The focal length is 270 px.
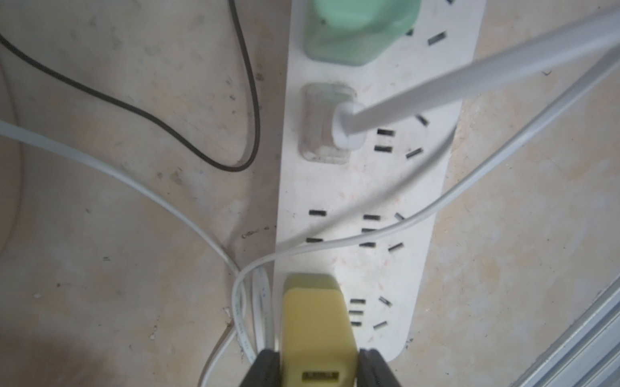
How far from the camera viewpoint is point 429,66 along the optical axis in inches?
3.86

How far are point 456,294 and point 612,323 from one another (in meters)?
0.126

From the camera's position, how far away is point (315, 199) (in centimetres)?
10.8

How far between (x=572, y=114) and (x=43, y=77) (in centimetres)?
25.1

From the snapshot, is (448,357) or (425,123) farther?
(448,357)

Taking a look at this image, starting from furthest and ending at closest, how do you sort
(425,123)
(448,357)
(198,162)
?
(448,357) → (198,162) → (425,123)

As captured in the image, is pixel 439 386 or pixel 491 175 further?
pixel 439 386

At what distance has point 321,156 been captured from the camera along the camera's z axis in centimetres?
9.8

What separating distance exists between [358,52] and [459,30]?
0.147 ft

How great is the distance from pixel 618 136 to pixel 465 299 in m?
0.118

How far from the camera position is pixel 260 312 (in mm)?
150

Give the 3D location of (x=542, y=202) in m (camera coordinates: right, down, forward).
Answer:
(0.132, 0.005, 0.156)

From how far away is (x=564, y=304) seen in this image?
0.593 ft

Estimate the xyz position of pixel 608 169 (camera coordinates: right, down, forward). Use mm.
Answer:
(168, -13, 156)

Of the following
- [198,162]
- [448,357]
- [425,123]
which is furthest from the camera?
[448,357]

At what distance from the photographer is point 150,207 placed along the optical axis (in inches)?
5.17

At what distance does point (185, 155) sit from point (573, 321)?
0.867ft

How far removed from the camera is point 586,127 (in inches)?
5.78

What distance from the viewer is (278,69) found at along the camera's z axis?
0.397 ft

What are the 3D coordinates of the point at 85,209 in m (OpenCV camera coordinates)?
(-0.108, 0.007, 0.127)

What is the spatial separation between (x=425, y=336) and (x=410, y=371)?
27 mm

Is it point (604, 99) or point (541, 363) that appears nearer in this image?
point (604, 99)

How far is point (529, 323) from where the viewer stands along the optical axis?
181 mm
